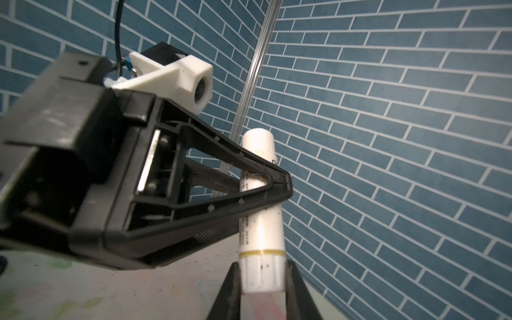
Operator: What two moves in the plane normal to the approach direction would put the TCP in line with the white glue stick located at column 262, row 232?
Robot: 0.2 centimetres to the right, then 2.1 centimetres up.
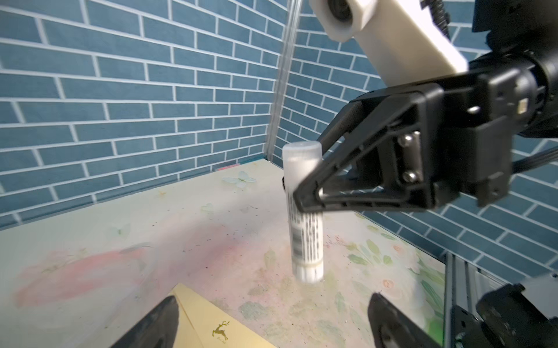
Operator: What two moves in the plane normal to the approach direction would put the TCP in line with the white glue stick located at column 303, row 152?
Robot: 2.2 centimetres to the right, then 5.2 centimetres up.
